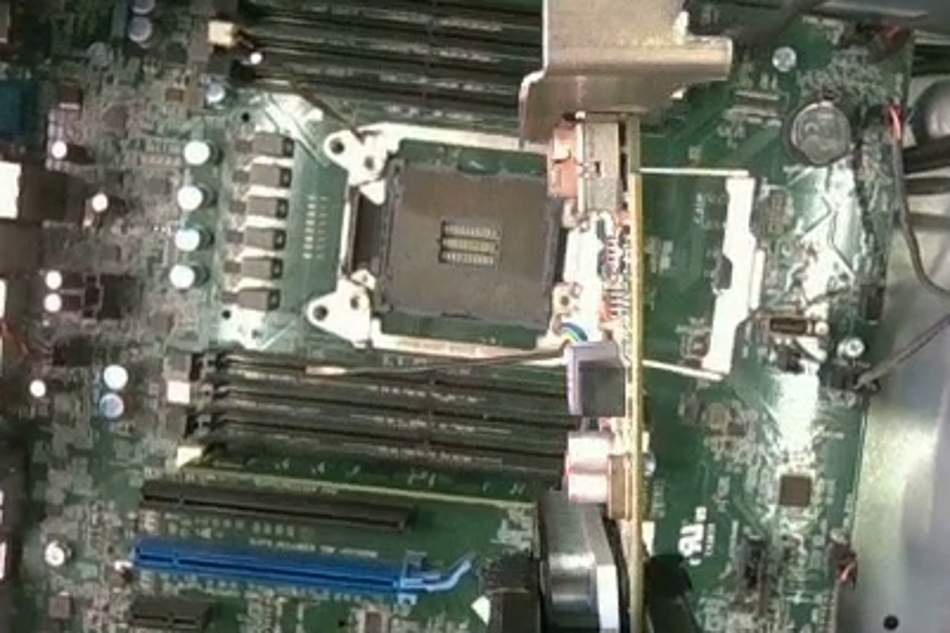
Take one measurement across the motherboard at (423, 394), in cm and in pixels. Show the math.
Physical size ≈ 27.8 cm
Edge pixels: (35, 358), (858, 436)
Size in the image = √((858 − 35)² + (436 − 358)²) = 827 px
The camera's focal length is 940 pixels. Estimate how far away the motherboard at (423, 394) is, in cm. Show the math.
Distance from the camera = focal length × physical size / size in the image = 940 × 27.8 / 827 = 31.6 cm
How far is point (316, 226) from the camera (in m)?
0.31
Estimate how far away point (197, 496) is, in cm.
31.4
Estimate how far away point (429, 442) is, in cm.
31.6
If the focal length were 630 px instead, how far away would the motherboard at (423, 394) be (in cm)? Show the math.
Distance from the camera = focal length × physical size / size in the image = 630 × 27.8 / 827 = 21.2 cm
